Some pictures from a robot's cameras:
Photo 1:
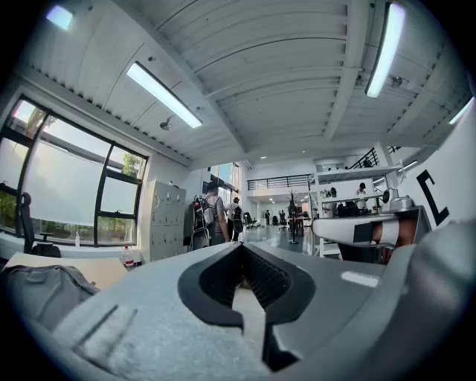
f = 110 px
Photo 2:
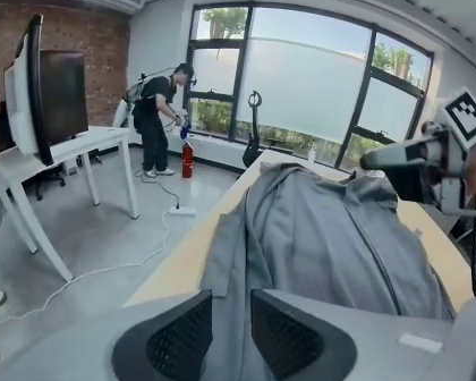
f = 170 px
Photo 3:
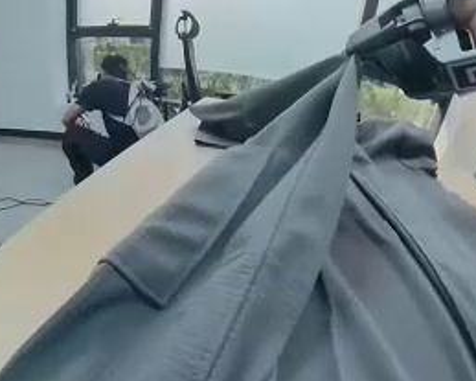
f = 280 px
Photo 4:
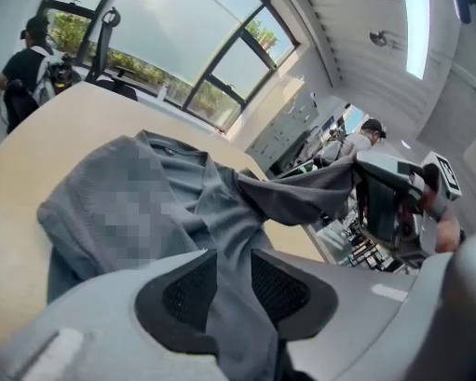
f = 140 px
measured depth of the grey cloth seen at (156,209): 0.22 m
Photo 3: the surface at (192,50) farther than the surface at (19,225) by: 0.44 m
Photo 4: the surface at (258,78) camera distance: 1.94 m
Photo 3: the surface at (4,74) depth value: 2.21 m
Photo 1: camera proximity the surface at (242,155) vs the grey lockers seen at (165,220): The grey lockers seen at (165,220)
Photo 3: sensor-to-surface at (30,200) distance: 1.49 m
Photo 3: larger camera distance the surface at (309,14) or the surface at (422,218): The surface at (309,14)
